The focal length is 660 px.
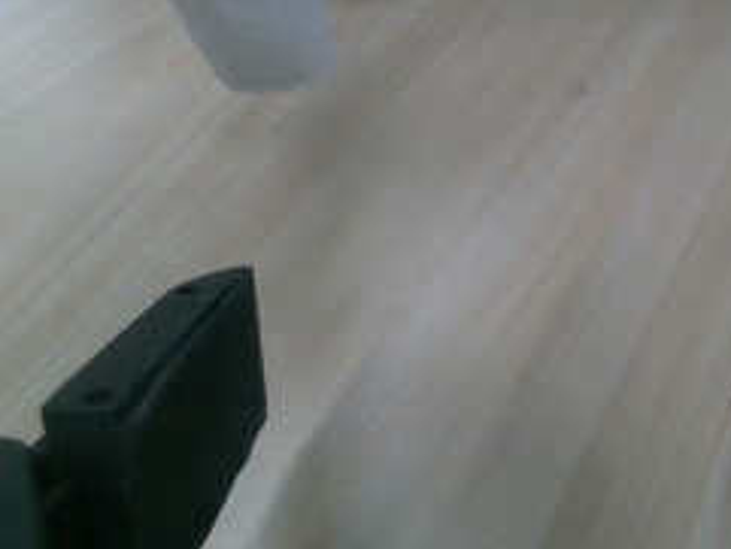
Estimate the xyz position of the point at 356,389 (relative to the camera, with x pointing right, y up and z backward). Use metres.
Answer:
(-0.001, -0.023, -0.135)

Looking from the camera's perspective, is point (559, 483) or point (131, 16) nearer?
point (559, 483)

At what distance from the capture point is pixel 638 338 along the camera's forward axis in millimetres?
137

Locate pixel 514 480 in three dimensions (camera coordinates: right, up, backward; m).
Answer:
(0.029, -0.040, -0.124)

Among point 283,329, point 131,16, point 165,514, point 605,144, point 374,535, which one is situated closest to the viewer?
point 165,514

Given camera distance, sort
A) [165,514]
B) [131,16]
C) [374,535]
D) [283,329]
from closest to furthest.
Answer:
1. [165,514]
2. [374,535]
3. [283,329]
4. [131,16]

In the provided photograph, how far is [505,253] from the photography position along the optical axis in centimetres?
14.9

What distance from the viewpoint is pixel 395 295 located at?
0.476 ft

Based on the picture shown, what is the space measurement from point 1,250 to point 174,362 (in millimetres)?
102

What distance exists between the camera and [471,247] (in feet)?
0.49

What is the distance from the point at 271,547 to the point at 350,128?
9.9 centimetres

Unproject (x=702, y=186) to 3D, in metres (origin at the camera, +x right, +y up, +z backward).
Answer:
(0.084, 0.022, -0.155)

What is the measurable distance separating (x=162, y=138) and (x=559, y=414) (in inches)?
4.56

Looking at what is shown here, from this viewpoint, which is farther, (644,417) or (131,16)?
(131,16)

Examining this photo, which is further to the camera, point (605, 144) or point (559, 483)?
point (605, 144)

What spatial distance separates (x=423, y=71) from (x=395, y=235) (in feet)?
0.17

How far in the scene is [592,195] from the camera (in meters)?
0.15

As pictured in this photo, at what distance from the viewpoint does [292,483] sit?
12.7 centimetres

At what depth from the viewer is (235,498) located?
0.13 m

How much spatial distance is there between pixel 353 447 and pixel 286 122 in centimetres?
8.5

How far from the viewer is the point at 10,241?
15.7 centimetres

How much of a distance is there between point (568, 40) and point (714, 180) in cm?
5.8

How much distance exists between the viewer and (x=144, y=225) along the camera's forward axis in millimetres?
157
